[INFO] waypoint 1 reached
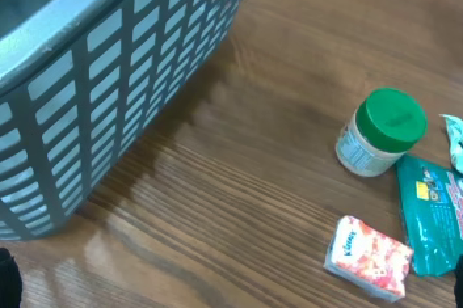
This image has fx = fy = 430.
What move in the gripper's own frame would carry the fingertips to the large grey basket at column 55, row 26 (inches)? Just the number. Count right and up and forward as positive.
(-2.5, 1.4, 3.0)
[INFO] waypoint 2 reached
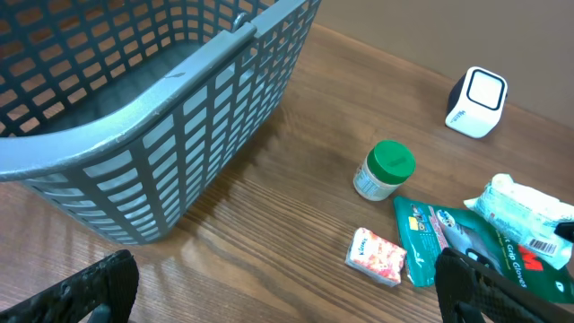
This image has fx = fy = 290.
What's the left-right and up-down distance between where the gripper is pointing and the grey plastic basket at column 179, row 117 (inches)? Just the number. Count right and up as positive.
(-2.8, 0.6)
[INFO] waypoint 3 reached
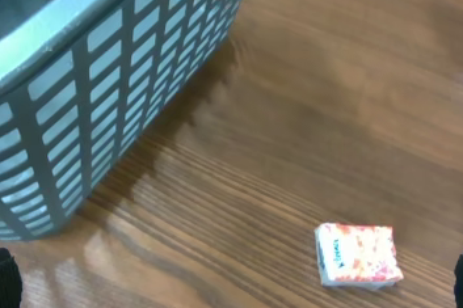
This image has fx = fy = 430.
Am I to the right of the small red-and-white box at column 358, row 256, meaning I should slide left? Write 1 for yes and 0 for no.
0
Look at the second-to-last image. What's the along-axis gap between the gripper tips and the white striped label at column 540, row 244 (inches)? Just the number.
8.7
